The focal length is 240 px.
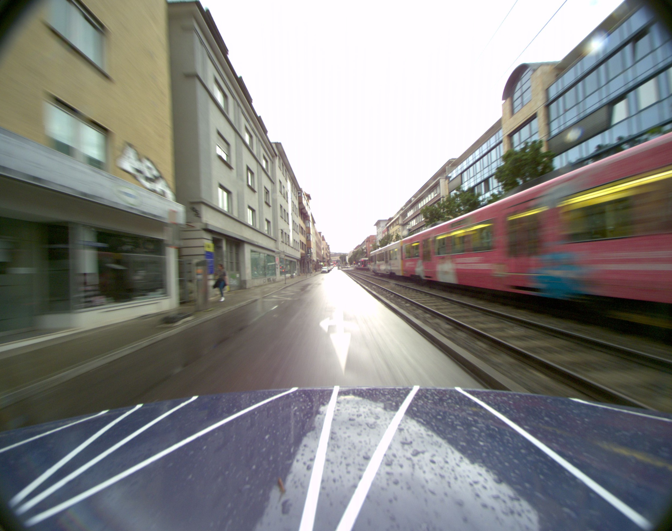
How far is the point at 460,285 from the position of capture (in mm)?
10310

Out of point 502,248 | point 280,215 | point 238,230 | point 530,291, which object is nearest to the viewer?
point 530,291

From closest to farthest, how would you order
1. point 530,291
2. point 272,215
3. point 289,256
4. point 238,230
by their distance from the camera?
point 530,291
point 238,230
point 272,215
point 289,256

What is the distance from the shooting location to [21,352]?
459 centimetres

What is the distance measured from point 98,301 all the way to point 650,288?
12383 millimetres

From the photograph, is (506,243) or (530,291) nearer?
(530,291)

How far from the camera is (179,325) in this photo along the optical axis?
614 cm

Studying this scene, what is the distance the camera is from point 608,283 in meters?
4.60

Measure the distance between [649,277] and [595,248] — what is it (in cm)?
100

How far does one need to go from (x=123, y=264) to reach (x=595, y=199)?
1363 centimetres

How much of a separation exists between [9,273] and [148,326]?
2.94 meters

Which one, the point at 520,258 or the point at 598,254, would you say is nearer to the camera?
the point at 598,254

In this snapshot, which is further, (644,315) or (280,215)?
(280,215)

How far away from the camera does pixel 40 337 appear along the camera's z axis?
539cm

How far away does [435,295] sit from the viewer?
10.6m

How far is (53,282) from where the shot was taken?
217 inches

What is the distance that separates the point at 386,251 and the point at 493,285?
17.0 m

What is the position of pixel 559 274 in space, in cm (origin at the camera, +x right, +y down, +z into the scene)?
(530, 17, 565)

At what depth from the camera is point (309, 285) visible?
65.7ft

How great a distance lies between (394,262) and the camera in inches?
862

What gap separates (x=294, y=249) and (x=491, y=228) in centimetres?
2523

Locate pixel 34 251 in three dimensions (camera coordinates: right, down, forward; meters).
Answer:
(-7.05, -0.39, 5.50)

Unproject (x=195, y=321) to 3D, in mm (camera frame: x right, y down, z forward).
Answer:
(-4291, 1616, 7147)
